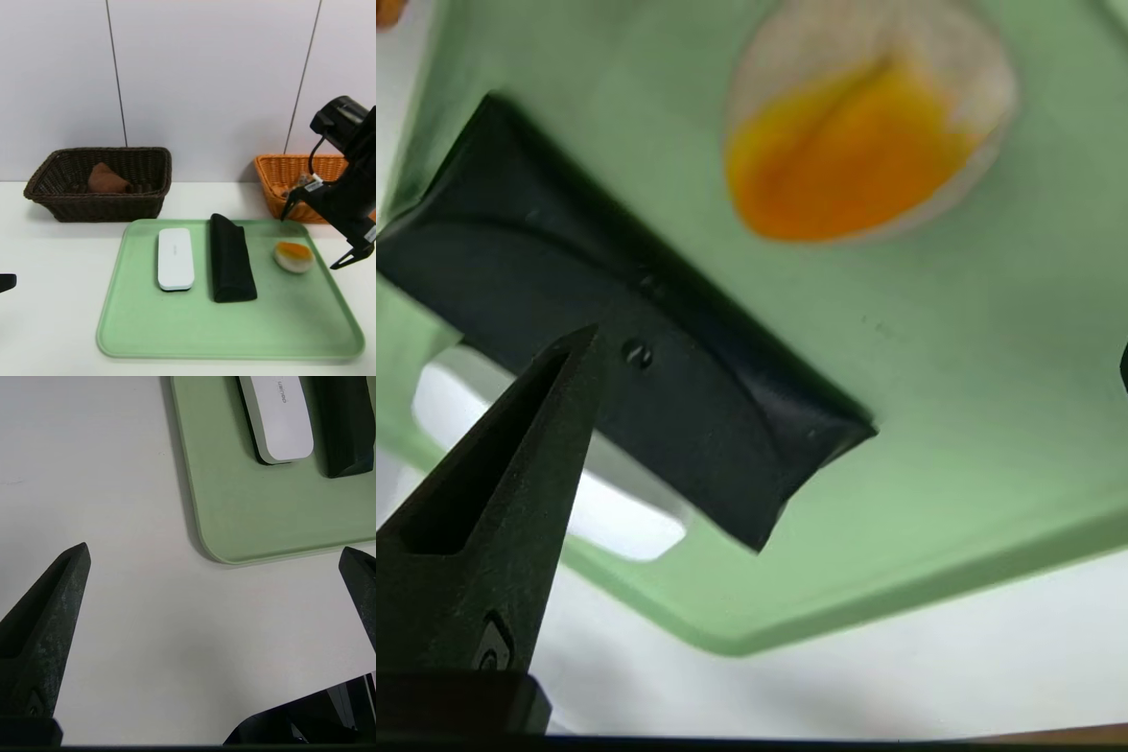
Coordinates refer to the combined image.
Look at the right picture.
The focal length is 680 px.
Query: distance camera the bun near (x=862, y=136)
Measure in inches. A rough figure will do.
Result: Looks like 5 inches.
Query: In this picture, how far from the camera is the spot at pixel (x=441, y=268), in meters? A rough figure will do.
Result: It's roughly 0.22 meters from the lens.
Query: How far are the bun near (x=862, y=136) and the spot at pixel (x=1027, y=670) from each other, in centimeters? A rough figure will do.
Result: About 30 centimeters, straight-line.
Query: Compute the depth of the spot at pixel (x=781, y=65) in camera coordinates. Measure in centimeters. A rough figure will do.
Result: 17 centimeters.
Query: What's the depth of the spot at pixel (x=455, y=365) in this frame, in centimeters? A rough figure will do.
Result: Close to 28 centimeters.
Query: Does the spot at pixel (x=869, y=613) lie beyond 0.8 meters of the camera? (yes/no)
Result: No
